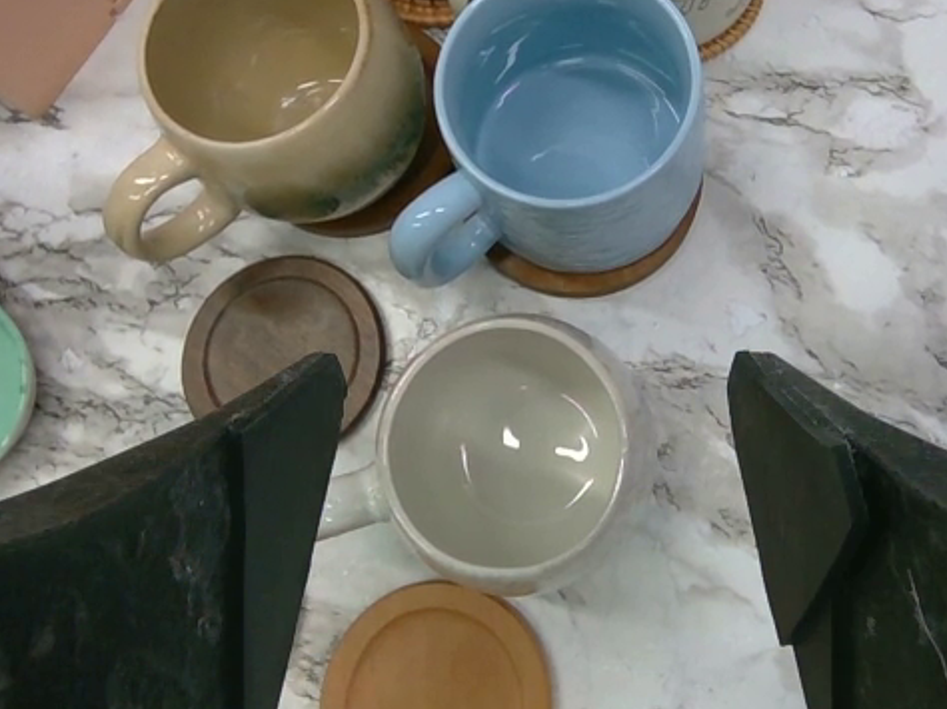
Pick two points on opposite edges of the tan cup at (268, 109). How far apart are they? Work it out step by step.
Actual span ≈ 9.8 cm
Edges: (143, 82), (418, 142)
Span in pixels = sqrt((418 - 143)^2 + (142 - 82)^2) = 281 px
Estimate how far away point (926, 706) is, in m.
0.075
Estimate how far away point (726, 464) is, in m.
0.323
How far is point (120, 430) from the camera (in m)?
0.341
